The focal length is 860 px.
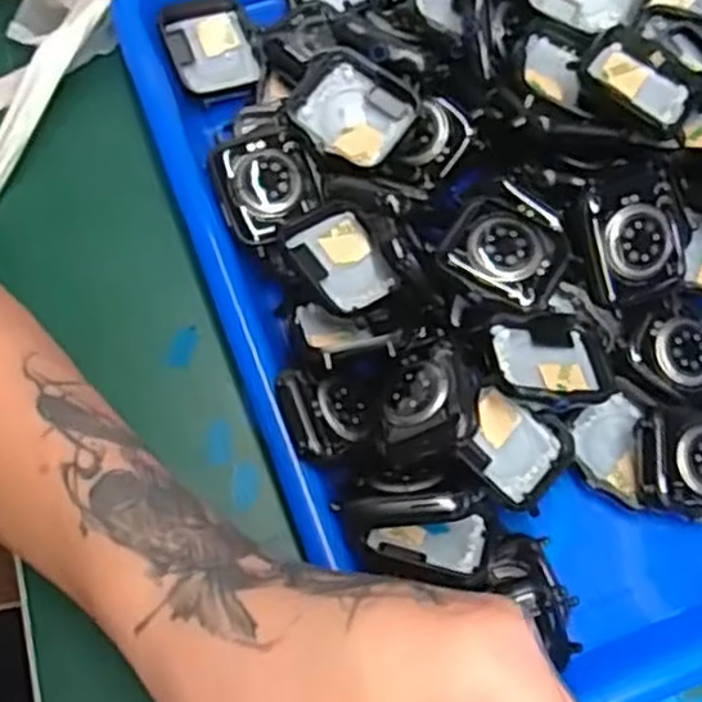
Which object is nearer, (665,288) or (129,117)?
(665,288)

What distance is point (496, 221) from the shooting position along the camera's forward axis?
0.303m

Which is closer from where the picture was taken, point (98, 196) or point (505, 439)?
point (505, 439)

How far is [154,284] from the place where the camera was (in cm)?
34.5

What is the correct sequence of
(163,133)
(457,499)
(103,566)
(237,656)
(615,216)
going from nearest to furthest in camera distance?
(237,656)
(103,566)
(457,499)
(615,216)
(163,133)

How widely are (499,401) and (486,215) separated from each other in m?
0.066

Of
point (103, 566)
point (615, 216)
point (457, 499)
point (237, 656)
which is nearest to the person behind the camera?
point (237, 656)

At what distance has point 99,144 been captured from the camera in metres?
0.364

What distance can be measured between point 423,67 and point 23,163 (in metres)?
0.164

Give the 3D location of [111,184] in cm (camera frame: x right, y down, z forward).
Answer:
(-9.8, -6.7, 36.0)

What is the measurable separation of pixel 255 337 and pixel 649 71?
177 millimetres

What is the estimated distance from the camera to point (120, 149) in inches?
14.27

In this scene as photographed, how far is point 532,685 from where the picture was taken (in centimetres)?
16.7

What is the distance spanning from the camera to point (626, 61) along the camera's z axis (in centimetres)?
32.6

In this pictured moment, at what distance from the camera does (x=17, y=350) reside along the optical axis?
0.850 ft

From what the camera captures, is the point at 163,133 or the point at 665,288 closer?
the point at 665,288

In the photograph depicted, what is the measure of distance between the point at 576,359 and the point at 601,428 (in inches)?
1.12

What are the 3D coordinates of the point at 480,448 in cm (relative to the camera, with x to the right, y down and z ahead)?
(4.4, 3.4, 29.2)

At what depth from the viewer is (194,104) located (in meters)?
0.361

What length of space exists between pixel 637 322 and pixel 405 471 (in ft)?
0.336

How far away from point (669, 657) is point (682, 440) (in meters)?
0.074

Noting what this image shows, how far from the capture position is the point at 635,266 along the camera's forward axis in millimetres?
302

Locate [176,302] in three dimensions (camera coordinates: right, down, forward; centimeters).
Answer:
(-6.7, -1.8, 33.9)
